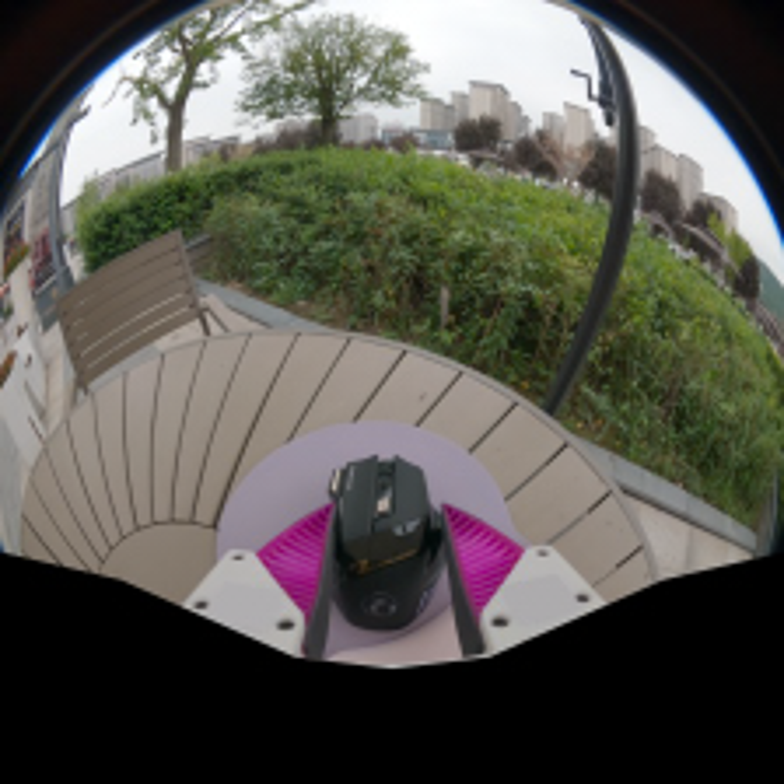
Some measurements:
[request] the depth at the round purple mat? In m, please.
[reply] 0.232
